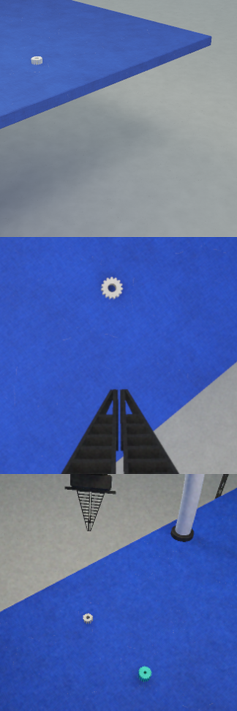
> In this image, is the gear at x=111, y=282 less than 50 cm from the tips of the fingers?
Yes
